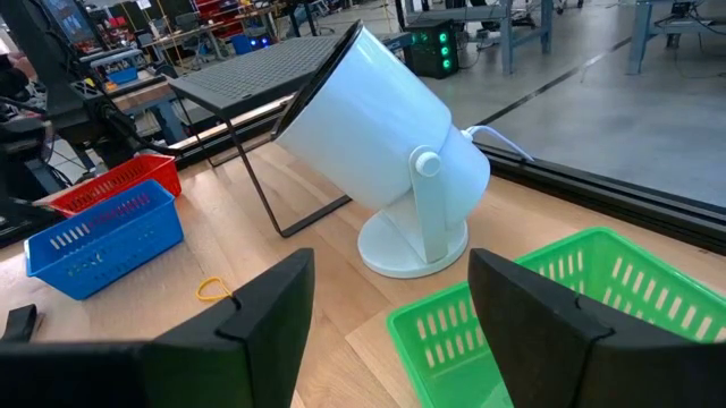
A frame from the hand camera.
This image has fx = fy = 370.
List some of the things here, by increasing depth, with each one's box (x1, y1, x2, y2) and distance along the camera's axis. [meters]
1. green plastic basket: [388, 228, 726, 408], 0.228 m
2. white spotlight lamp: [273, 22, 490, 278], 0.234 m
3. blue plastic basket: [25, 180, 184, 300], 0.377 m
4. blue plastic basket: [107, 67, 138, 85], 2.085 m
5. black computer tower: [405, 20, 459, 79], 3.151 m

